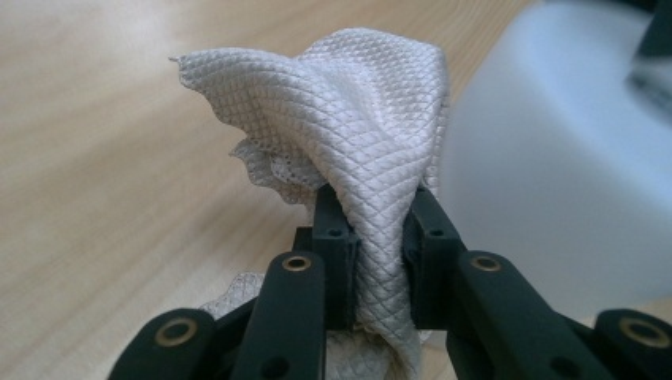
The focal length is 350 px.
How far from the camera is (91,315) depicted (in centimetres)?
13.4

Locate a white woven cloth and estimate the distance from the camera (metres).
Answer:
(349, 133), 0.084 metres

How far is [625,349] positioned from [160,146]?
0.193 m

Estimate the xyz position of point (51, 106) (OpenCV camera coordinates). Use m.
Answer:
(-0.148, -0.043, 0.177)

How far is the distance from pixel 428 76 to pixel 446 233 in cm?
5.2

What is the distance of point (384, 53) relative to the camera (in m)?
0.109

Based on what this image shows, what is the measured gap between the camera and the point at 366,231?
0.269 feet

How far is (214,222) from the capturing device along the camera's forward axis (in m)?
0.166

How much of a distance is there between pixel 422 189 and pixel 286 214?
0.095 meters

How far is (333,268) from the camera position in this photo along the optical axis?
7.5cm

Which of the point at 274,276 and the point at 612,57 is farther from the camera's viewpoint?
the point at 612,57

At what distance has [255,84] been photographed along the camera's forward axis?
91mm

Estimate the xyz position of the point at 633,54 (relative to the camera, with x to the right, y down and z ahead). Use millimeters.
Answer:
(79, -36, 91)

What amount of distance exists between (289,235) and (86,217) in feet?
0.299

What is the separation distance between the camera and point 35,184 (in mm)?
155

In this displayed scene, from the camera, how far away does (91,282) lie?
14.0cm

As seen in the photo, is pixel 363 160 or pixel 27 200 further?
pixel 27 200

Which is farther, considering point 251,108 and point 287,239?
point 287,239
